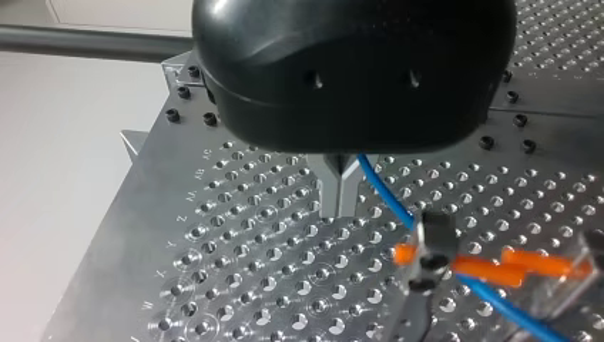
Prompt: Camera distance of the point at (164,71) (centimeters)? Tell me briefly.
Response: The depth of the point at (164,71) is 42.9 cm.

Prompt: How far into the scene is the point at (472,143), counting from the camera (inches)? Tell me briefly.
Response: The point at (472,143) sits 12.9 in from the camera.

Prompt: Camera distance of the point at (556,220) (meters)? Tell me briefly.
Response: From where the picture was taken, the point at (556,220) is about 0.281 m away.

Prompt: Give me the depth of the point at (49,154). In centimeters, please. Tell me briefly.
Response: Along the camera's viewing axis, the point at (49,154) is 129.6 cm out.

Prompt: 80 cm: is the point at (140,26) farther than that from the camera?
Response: Yes

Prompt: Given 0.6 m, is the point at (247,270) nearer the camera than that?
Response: Yes

